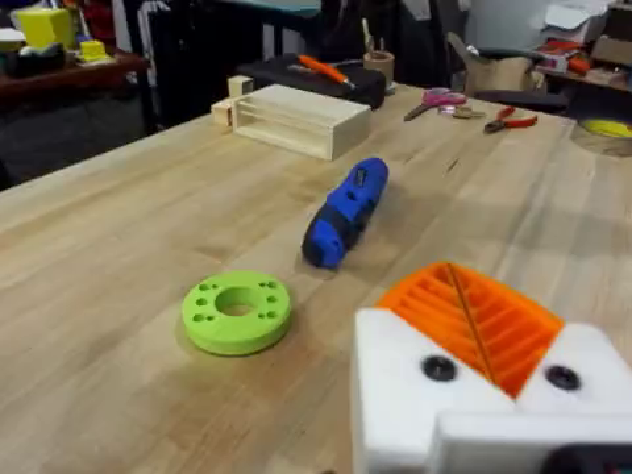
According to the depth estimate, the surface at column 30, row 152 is 107.2 in from the camera.
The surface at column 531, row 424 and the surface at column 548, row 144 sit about 30.8 in from each other.
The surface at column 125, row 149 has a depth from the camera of 27.4 in.
